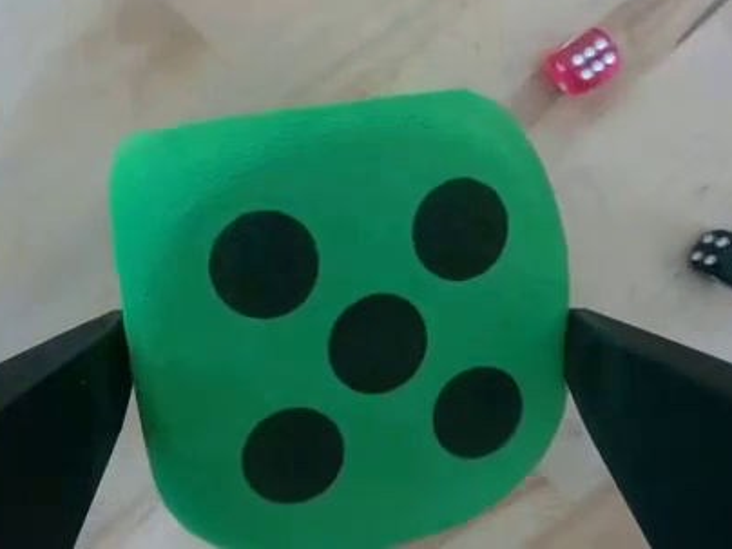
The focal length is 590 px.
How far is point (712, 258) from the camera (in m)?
0.167
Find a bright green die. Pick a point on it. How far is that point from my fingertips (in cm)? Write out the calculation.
Where the fingertips would meet: pixel (353, 331), depth ≈ 11.0 cm
Bright green die: pixel (339, 314), depth ≈ 9.4 cm
Ahead = object depth − fingertip depth = 9.4 − 11.0 = -1.6 cm
Right of the fingertips ≈ -0.4 cm
Down from the fingertips ≈ -0.5 cm
Straight-line distance = √(ahead² + right² + down²) = √((-1.6)² + (-0.4)² + (-0.5)²) = 1.7 cm
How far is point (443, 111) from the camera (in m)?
0.094
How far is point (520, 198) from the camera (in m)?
0.096
